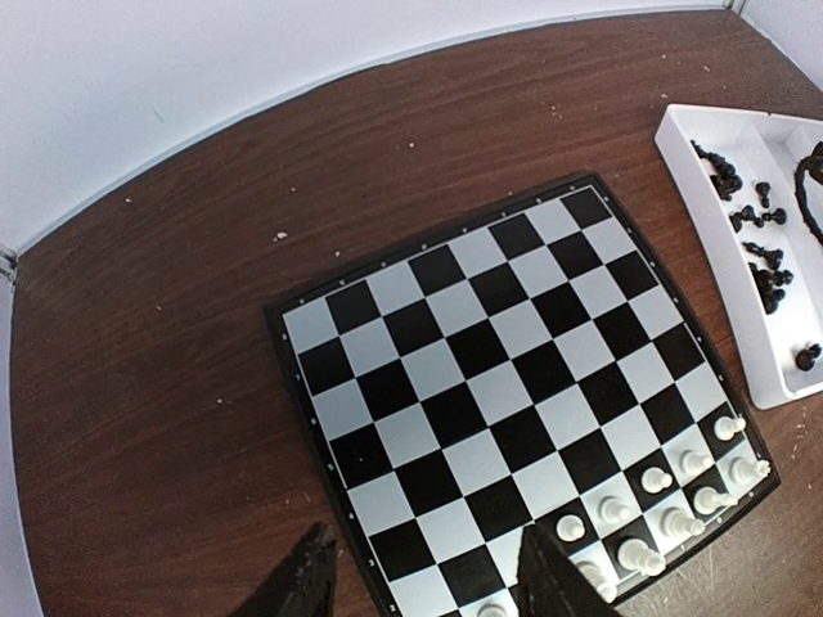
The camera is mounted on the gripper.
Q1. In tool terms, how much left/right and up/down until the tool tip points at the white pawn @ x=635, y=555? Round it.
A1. Translate 5 in right and 5 in down.

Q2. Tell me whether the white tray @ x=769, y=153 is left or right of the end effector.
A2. Right, as far as I can tell.

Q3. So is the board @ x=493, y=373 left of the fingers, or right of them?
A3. Hmm, right.

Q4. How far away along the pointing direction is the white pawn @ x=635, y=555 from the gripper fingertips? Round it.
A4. 3 in from the fingertips.

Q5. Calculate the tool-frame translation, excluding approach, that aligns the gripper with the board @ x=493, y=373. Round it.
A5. It's 2 in right and 2 in down in the gripper's frame.

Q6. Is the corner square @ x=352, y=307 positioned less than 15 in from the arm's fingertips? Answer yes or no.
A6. Yes

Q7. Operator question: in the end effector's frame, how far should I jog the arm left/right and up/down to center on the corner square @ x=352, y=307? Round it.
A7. You'd move 2 in left and 1 in down.

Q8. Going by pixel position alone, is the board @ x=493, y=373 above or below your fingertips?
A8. The board @ x=493, y=373 appears above the fingertips in the photo.

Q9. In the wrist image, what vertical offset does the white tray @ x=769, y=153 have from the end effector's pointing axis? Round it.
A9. Target offset 4 in up.

